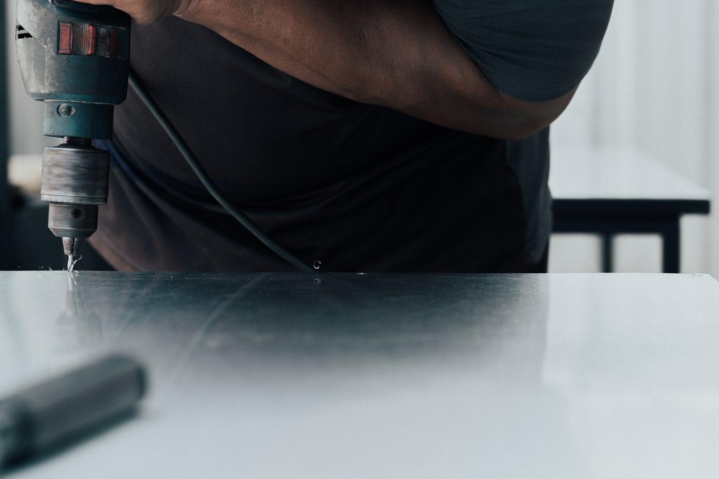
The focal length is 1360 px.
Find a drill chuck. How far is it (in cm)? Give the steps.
Position in the image: (74, 187)
Opposite edges: (67, 254), (77, 140)
Span in the image = √((77 - 67)² + (254 - 140)²) = 114 px
Actual span ≈ 7.2 cm
Distance from the camera = focal length · actual span / span in the image = 1360 · 7.2 / 114 = 85.9 cm
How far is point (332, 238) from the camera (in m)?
1.123
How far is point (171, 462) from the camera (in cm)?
56.9
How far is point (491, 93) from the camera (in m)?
0.998
